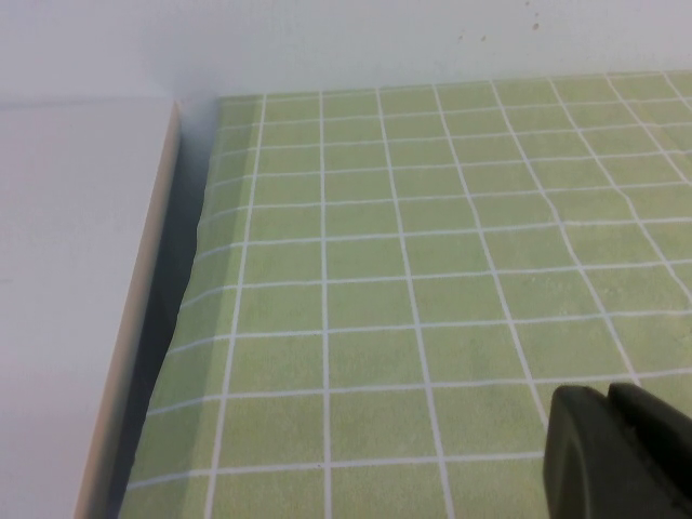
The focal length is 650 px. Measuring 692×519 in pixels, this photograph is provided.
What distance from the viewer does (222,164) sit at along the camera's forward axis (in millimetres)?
501

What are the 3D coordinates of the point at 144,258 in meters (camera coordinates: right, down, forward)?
(-0.133, -0.002, 0.424)

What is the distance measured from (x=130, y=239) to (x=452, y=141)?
0.25 meters

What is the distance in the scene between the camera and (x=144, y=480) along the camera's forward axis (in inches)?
11.20

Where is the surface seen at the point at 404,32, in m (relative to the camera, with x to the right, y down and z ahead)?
(0.049, -0.197, 0.558)

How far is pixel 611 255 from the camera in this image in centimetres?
38.5

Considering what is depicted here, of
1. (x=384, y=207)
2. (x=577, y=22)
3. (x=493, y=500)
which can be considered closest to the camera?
(x=493, y=500)

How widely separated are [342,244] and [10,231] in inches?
9.05

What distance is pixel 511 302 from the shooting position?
359 mm

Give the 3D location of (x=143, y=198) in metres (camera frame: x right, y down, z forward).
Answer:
(-0.147, -0.046, 0.469)

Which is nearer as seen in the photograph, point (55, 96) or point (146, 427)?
point (146, 427)

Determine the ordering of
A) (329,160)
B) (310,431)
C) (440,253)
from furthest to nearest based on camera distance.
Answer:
(329,160) → (440,253) → (310,431)

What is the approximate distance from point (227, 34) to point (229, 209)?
0.19m

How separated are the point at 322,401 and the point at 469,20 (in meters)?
0.38

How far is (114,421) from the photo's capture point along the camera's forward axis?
33.0 centimetres

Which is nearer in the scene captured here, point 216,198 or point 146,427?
point 146,427

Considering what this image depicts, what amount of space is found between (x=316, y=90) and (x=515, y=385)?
368mm

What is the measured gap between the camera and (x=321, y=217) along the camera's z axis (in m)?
0.43

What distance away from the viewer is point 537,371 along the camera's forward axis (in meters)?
0.32

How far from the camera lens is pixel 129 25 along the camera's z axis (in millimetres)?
554

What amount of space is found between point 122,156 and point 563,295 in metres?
0.35

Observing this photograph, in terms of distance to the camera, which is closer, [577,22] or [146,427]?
[146,427]

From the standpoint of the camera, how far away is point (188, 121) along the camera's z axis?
611 millimetres
